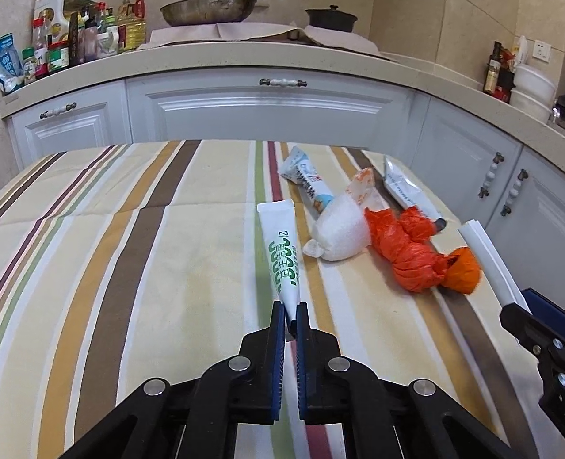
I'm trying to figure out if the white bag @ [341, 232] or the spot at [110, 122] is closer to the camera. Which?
The white bag @ [341, 232], I think.

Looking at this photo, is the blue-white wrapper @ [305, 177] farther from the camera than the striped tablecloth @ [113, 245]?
yes

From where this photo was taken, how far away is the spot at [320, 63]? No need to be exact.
Approximately 58 cm.

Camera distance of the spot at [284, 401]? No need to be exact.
It's about 14 cm away.

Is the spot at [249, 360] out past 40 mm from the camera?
yes

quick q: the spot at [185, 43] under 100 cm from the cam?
yes

